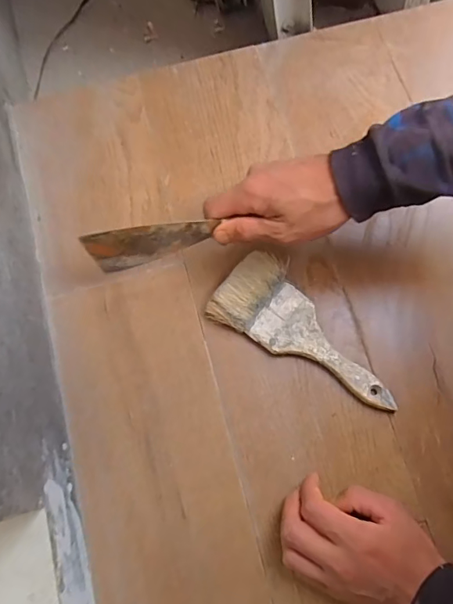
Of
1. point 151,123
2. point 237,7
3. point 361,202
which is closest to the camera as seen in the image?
point 361,202

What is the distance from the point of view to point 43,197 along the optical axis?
0.52m

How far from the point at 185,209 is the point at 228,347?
0.16 m

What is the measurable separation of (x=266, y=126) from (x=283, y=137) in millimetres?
24

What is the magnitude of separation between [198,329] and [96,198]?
193 mm

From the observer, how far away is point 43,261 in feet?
1.61

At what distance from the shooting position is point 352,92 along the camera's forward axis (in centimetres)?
53.2

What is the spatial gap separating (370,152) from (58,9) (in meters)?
0.64

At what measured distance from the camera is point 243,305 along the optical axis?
1.437 ft

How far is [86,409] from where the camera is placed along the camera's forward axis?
1.467ft

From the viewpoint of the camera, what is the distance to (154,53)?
677 mm

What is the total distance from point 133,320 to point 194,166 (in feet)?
0.61

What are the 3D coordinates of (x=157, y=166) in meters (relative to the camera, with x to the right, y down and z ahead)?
(-0.076, -0.153, 0.518)

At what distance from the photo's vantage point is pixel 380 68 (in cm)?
53.3

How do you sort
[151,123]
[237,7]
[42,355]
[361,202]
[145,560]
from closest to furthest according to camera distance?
1. [361,202]
2. [145,560]
3. [42,355]
4. [151,123]
5. [237,7]

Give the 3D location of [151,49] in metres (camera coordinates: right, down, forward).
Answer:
(-0.109, -0.373, 0.677)

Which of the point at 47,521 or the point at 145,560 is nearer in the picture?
the point at 47,521

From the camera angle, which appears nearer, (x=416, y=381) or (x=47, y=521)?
(x=47, y=521)

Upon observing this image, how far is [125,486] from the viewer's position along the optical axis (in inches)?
16.72

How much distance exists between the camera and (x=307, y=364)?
440mm

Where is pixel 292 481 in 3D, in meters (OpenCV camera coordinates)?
(0.062, 0.165, 0.410)

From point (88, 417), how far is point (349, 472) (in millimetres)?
253

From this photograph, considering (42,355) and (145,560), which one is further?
(42,355)
